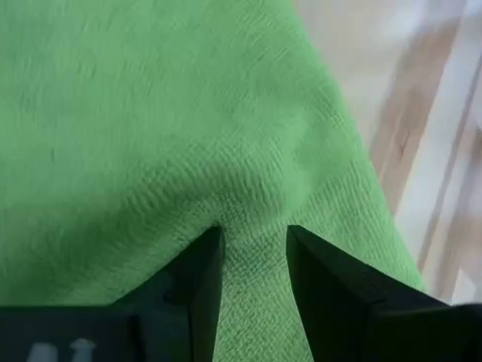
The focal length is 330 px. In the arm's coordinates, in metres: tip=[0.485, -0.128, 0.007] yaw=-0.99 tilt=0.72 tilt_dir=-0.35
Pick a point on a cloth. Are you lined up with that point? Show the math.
Cloth: pixel (248, 217)
Spot straight below the gripper: (248, 240)
Gap right in the image ≈ 0.000 m
Gap up in the image ≈ 0.007 m
Image right, in the arm's axes = (cos(yaw), sin(yaw)) = (cos(-0.99), sin(-0.99)) = (0.549, -0.836)
Image up, in the arm's axes = (-sin(yaw), cos(yaw)) = (0.836, 0.549)
Move = gap right × image right + gap up × image up = 0.000 × (0.549, -0.836) + 0.007 × (0.836, 0.549) = (0.006, 0.004) m
New position = tip + move = (0.485, -0.128) + (0.006, 0.004) = (0.491, -0.124) m
Length of the move = √(0.006² + 0.004²) = 0.007 m
Lined up (within 0.02 m)? 0.007 < 0.02, so yes
